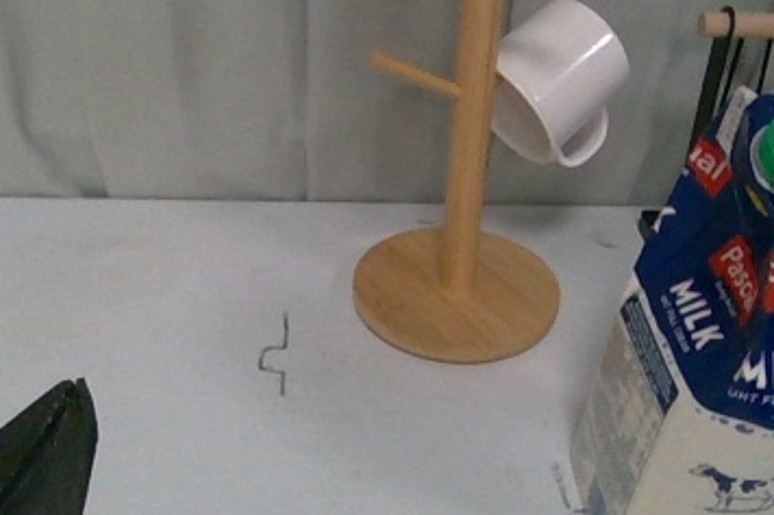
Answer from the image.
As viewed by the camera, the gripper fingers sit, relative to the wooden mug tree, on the left.
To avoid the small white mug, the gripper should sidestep left.
